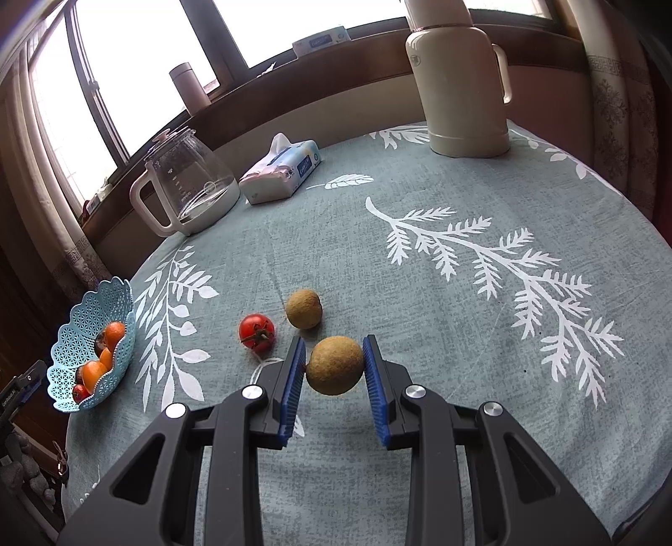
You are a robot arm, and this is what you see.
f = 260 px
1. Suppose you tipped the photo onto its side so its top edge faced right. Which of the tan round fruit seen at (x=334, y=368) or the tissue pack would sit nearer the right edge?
The tissue pack.
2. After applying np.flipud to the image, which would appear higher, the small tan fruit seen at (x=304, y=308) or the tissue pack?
The small tan fruit.
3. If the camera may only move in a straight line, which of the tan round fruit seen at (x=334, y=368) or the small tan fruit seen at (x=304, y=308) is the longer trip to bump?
The small tan fruit.
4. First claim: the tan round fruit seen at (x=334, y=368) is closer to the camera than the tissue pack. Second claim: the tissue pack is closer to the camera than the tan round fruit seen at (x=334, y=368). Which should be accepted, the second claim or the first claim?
The first claim.
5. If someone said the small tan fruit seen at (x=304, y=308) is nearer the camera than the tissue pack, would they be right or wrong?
Right.
